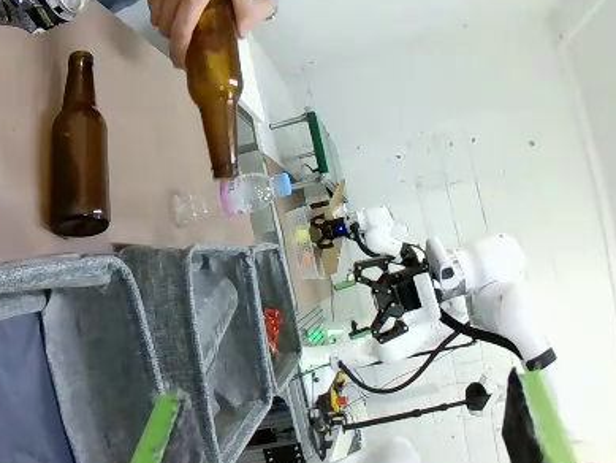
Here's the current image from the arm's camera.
### Need depth of point (76, 459) from the camera. Report lengths in metres. No need to be exact.
~0.4 meters

### Compute the depth of point (113, 459) in camera coordinates. Report lengths in metres. No need to be exact.
~0.5 meters

### Would you say point (163, 221) or point (485, 37) is farther from the camera?
point (485, 37)

### In this image, is point (574, 224) over 2 meters away from the camera? Return a boolean.
true

### So how far away from us is point (322, 305) in this picture in metres? No need to be exact.
~2.6 meters

### Quick one: depth of point (569, 335) in metres? No need to be exact.
~3.2 meters

### Report the point-to-point distance between point (163, 221) and point (574, 224). Report lengths in metres. No need to be exact.
~3.1 meters

